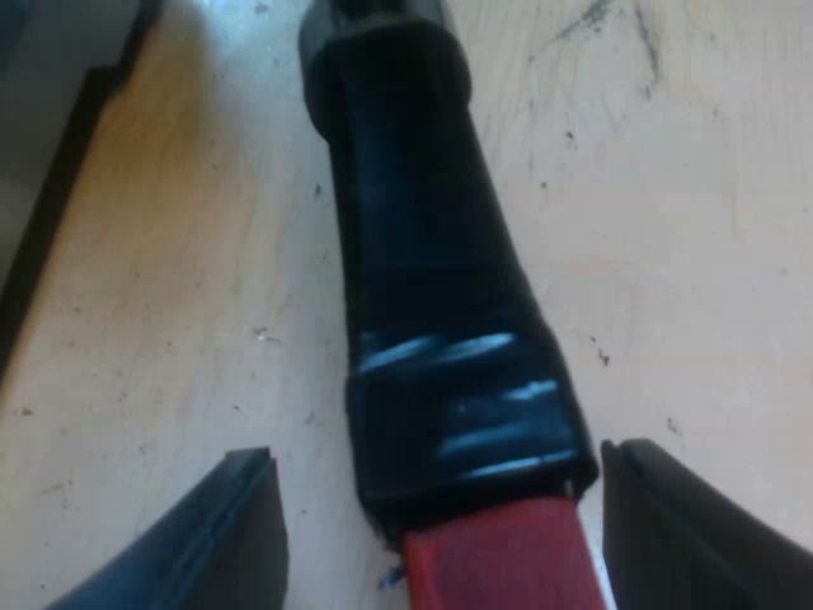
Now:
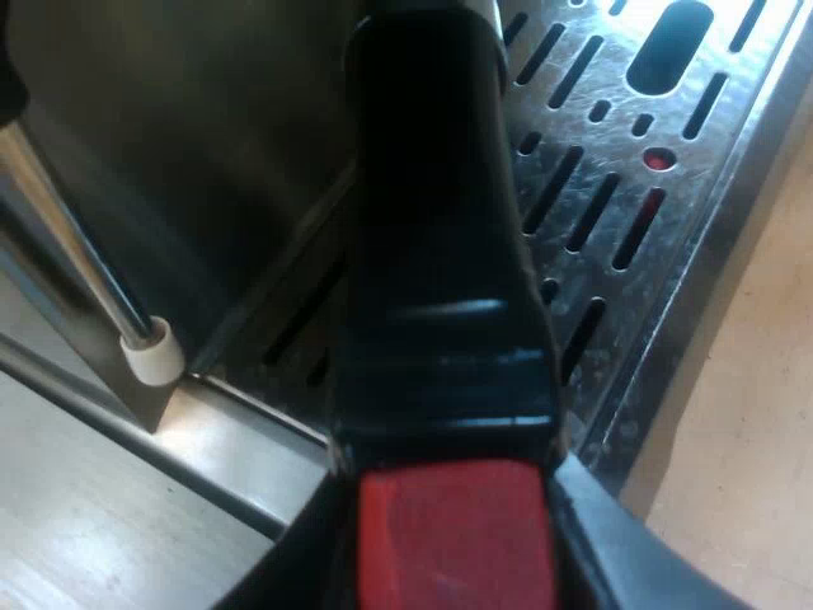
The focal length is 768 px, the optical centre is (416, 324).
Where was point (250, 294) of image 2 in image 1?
out of view
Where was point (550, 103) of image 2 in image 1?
out of view
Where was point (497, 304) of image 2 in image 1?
moved
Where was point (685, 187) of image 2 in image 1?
out of view
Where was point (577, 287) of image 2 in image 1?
out of view
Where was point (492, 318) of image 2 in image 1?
moved
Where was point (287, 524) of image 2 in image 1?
on the gripper
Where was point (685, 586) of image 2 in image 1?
on the gripper
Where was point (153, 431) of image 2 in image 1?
out of view
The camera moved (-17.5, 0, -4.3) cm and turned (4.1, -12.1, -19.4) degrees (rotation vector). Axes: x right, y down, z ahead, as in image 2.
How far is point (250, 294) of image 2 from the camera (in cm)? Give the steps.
Same point in image 1: out of view, so can't triangulate
Depth by eye ≈ 23.9 cm
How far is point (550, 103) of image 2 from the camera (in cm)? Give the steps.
Same point in image 1: out of view, so can't triangulate
Depth by eye ≈ 27.8 cm
